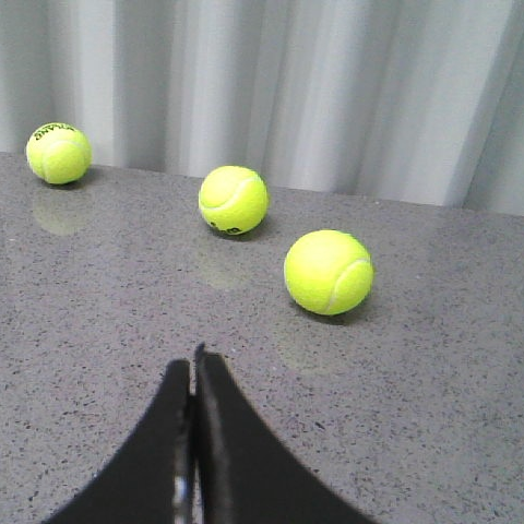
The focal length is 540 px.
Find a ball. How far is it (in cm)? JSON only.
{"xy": [329, 270], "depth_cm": 39.5}
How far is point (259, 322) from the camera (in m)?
0.414
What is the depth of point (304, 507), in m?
0.063
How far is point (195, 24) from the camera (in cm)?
58.2
